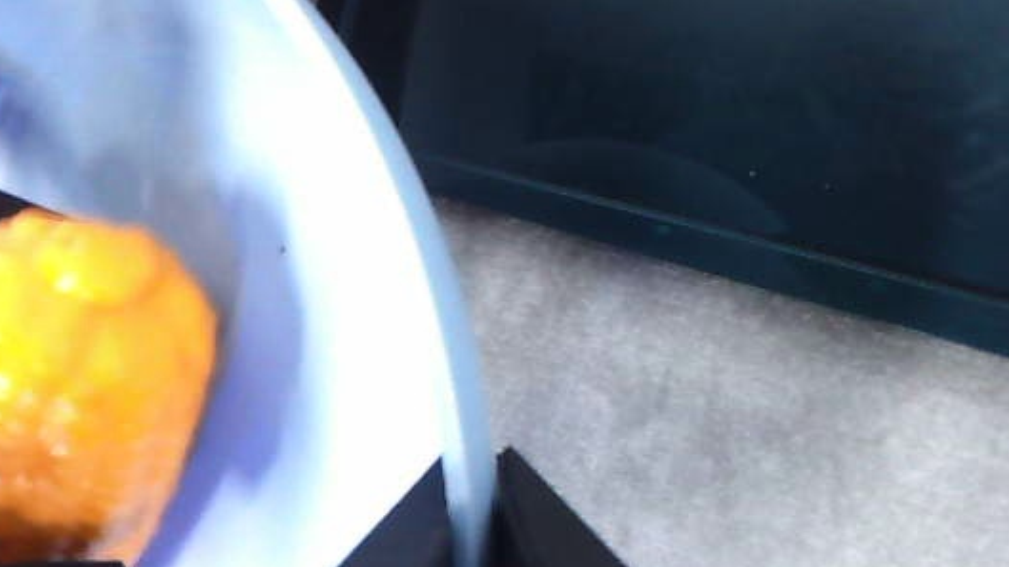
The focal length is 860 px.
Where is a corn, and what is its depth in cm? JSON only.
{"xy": [41, 424], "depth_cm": 12.1}
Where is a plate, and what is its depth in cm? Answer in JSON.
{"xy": [327, 174], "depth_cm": 13.0}
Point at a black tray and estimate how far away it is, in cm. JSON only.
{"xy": [748, 41], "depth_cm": 20.3}
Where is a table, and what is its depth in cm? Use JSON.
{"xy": [710, 443], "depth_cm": 20.4}
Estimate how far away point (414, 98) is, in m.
0.256
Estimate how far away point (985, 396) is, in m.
0.176
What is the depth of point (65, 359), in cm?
12.2
